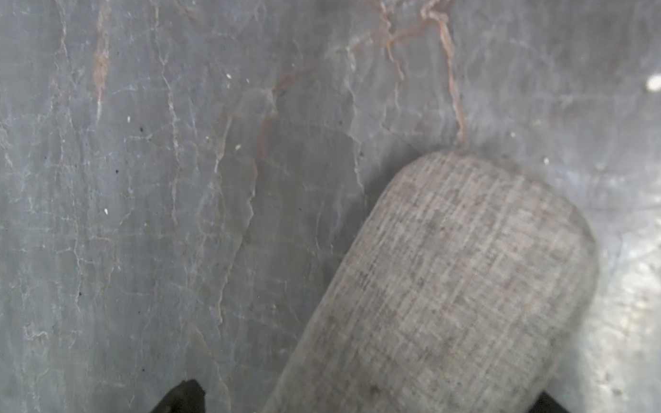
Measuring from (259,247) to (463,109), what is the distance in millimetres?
95

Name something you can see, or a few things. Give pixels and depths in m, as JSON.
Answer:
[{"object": "eyeglass case", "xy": [440, 297], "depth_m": 0.081}, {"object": "worktop", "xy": [103, 170], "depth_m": 0.177}]

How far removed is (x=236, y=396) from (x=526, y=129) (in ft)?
0.513

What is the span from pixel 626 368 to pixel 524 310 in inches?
1.89

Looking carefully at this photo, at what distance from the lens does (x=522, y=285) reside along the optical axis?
0.075 metres

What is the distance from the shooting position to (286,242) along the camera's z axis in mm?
134

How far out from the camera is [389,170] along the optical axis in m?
0.114

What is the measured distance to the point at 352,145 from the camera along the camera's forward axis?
4.72 inches

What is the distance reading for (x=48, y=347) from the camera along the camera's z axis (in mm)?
207

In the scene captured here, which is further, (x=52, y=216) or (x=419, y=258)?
(x=52, y=216)

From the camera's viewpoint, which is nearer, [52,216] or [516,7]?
[516,7]

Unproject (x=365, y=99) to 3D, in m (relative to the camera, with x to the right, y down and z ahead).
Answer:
(0.013, -0.036, 0.117)

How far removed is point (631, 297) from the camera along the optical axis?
8.6cm

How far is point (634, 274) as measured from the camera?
0.085 metres

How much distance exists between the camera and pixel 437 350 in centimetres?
8.0

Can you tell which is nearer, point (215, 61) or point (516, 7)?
point (516, 7)

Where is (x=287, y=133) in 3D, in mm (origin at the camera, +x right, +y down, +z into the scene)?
(-16, -27, 131)

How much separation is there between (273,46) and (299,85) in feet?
0.062
